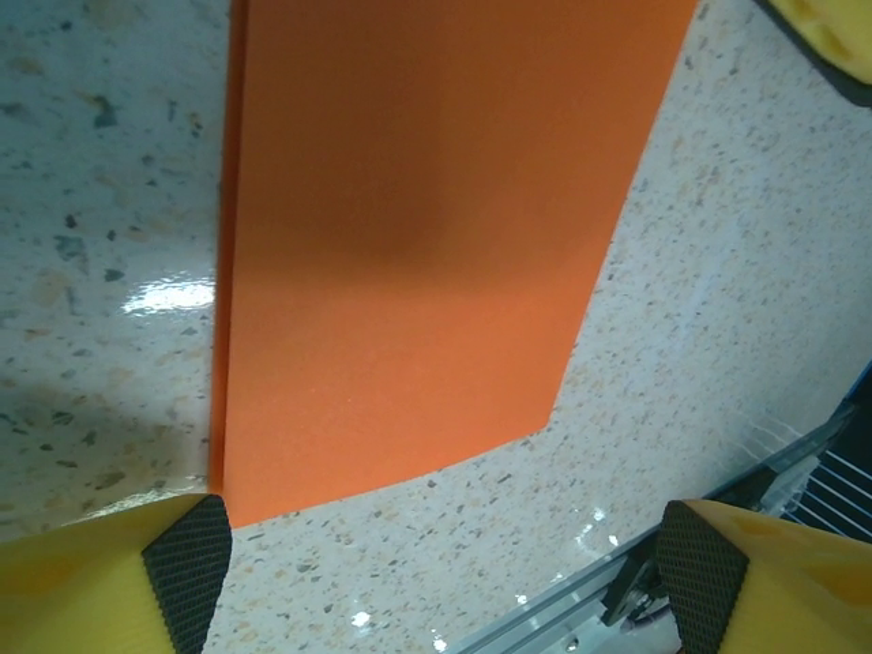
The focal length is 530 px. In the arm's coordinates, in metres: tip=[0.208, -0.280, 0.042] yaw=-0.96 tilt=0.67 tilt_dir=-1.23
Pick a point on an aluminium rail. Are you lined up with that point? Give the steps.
Aluminium rail: at (556, 601)
Going straight down, the gripper lands at: (352, 413)
Offset right in the image ~ 0.095 m
Offset up in the image ~ -0.197 m
Image right, in the arm's axes = (cos(yaw), sin(yaw)) = (cos(-0.96), sin(-0.96)) = (0.574, -0.819)
Image up, in the arm's axes = (-sin(yaw), cos(yaw)) = (0.819, 0.574)
Move = offset right * image right + offset up * image up = 0.095 * (0.574, -0.819) + (-0.197) * (0.819, 0.574) = (-0.107, -0.191) m
New position = tip + move = (0.208, -0.280) + (-0.107, -0.191) = (0.101, -0.471) m
Length of the move = sqrt((-0.107)**2 + (-0.191)**2) = 0.219 m
Lined up (within 0.02 m)? 0.219 >= 0.02, so no
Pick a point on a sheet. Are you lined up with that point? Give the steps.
Sheet: at (410, 245)
Going straight down, the gripper lands at: (352, 413)
Offset right in the image ~ 0.016 m
Offset up in the image ~ 0.035 m
Image right, in the arm's axes = (cos(yaw), sin(yaw)) = (cos(-0.96), sin(-0.96)) = (0.574, -0.819)
Image up, in the arm's axes = (-sin(yaw), cos(yaw)) = (0.819, 0.574)
Move = offset right * image right + offset up * image up = 0.016 * (0.574, -0.819) + 0.035 * (0.819, 0.574) = (0.038, 0.007) m
New position = tip + move = (0.208, -0.280) + (0.038, 0.007) = (0.246, -0.273) m
Length of the move = sqrt(0.038**2 + 0.007**2) = 0.039 m
Lined up (within 0.02 m)? 0.039 >= 0.02, so no
